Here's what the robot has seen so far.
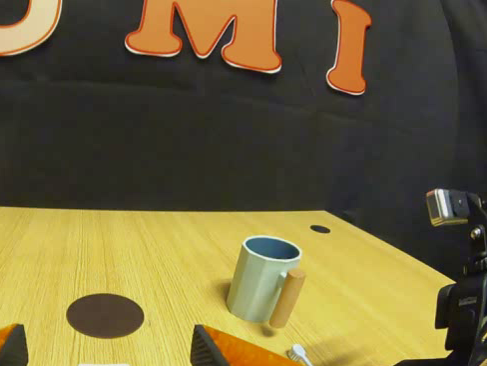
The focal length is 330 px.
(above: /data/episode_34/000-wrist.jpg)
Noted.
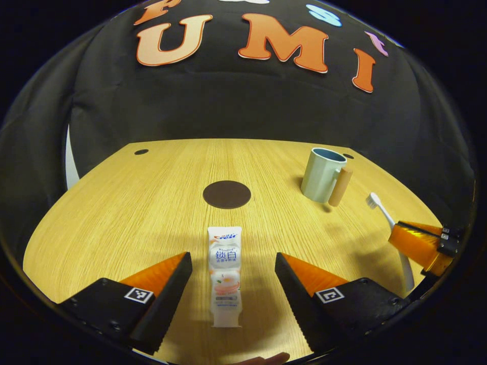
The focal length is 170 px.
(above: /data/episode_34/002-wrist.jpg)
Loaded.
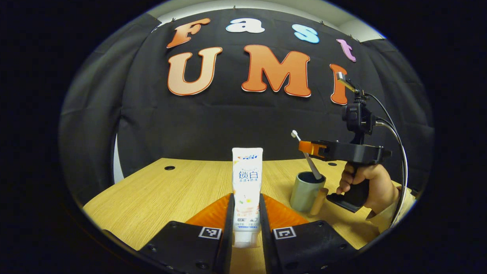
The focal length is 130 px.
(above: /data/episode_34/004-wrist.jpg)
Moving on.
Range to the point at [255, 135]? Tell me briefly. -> Close to 66.4 cm.
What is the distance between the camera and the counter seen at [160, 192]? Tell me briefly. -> Approximately 32.0 cm.
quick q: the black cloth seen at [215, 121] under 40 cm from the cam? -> no
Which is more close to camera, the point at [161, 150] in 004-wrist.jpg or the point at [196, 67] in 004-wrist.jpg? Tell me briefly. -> The point at [196, 67] in 004-wrist.jpg is closer.
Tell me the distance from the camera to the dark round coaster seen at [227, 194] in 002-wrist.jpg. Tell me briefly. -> Looks like 33.8 cm.
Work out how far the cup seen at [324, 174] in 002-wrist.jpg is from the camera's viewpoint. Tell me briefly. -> The depth is 28.5 cm.
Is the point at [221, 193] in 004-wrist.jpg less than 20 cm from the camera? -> no
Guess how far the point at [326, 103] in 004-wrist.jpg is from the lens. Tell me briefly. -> The depth is 62.9 cm.
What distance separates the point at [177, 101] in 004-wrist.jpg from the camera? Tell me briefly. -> Maybe 59.6 cm.
